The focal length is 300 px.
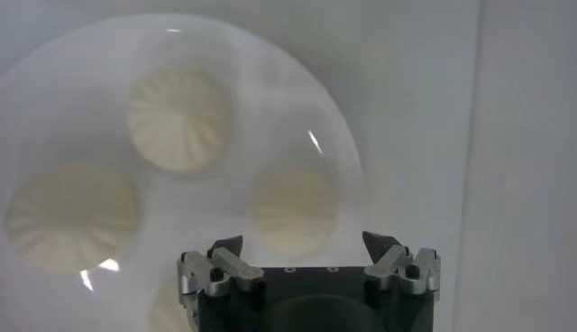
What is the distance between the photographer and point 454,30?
35.5 centimetres

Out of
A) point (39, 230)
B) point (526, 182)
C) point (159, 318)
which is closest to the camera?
point (39, 230)

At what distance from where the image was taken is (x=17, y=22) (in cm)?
21.8

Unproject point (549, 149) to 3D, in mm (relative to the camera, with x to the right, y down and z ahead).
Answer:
(310, -27, 352)

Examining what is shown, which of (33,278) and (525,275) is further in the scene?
(525,275)

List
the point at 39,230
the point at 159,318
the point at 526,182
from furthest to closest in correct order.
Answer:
the point at 526,182 > the point at 159,318 > the point at 39,230

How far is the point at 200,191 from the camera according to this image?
26.0cm

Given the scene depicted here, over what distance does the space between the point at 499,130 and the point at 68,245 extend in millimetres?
444

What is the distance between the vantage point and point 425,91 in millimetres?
343

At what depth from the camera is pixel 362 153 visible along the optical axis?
317 mm

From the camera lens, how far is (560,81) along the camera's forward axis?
1.145ft

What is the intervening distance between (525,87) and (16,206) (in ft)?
1.652

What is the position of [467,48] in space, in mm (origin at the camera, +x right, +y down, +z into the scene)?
(218, -152, 363)

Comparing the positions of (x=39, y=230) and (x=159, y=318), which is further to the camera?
(x=159, y=318)

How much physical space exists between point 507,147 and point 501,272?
0.148m

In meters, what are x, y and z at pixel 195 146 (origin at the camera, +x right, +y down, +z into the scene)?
(-0.082, -0.021, 0.256)

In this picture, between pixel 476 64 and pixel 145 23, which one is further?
pixel 476 64

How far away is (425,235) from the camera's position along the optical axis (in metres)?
0.352

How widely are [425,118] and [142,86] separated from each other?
0.968 feet

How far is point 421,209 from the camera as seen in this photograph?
0.348m

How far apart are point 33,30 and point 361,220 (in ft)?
1.052

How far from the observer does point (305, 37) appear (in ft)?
0.960

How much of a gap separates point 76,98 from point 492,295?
0.466 meters
